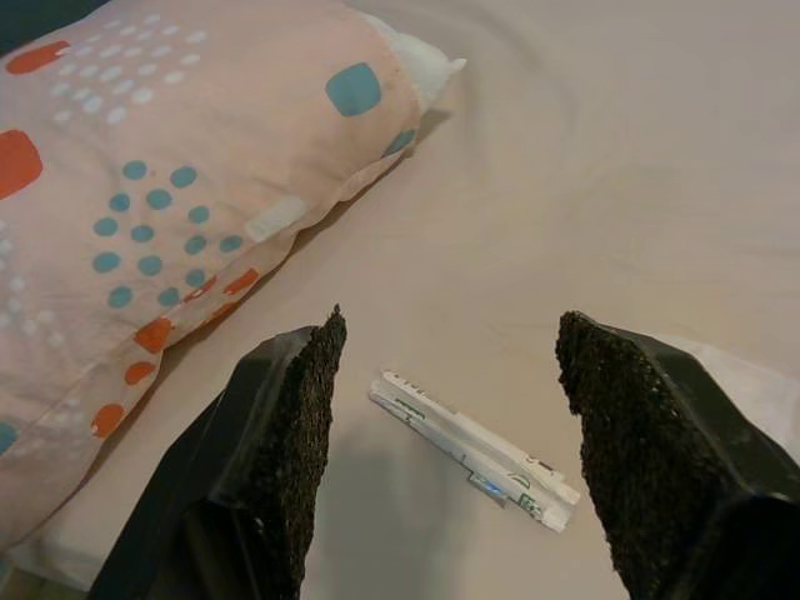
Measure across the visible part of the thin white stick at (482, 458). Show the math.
Physical size ≈ 14.5 cm
Endpoints: (369, 390), (571, 512)
Size in the image = √((571 − 369)² + (512 − 390)²) = 236 px
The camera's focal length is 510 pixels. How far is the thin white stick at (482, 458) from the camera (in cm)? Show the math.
Distance = focal length × physical size ÷ size in the image = 510 × 14.5 ÷ 236 = 31.3 cm
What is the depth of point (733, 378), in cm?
29.6
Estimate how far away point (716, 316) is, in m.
0.320
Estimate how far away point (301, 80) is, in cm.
37.4
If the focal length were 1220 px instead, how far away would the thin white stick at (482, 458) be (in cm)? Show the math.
Distance = focal length × physical size ÷ size in the image = 1220 × 14.5 ÷ 236 = 75.0 cm
